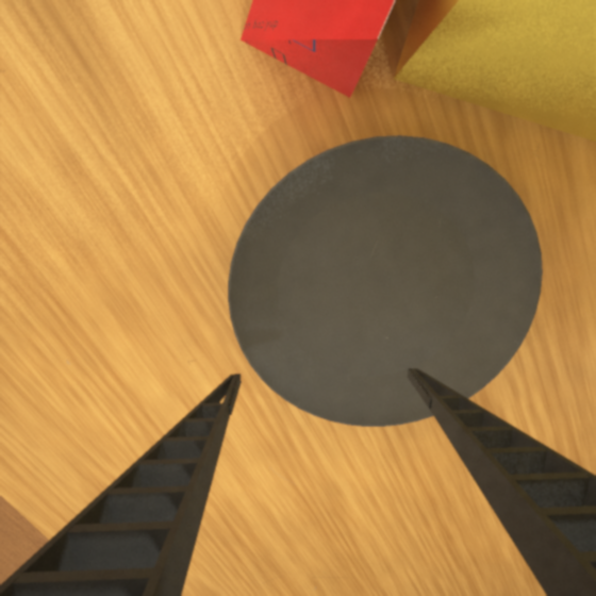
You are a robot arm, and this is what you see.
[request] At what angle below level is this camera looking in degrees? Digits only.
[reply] 69
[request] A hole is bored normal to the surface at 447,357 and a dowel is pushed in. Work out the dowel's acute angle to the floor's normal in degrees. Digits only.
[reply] 30
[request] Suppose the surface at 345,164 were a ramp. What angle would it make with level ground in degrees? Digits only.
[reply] 37
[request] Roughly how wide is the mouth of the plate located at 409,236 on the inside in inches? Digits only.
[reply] 5.4
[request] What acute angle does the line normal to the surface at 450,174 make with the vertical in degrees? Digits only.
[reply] 36
